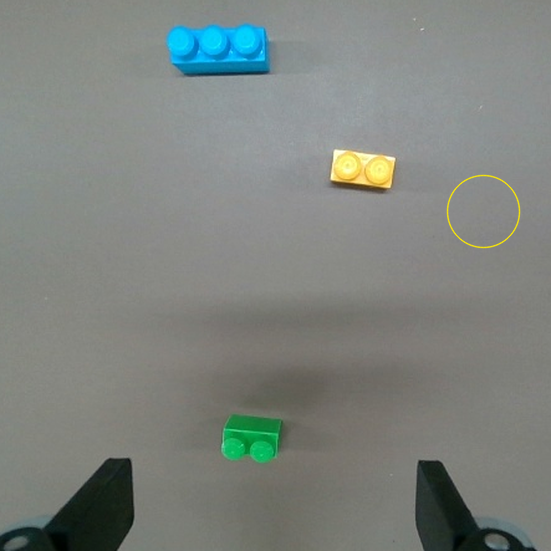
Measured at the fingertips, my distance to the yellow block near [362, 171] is 0.372 m.
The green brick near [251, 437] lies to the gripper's left.
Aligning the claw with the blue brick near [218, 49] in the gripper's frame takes 0.076 m left and 0.266 m up.
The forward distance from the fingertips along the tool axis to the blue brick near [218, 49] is 0.322 m.
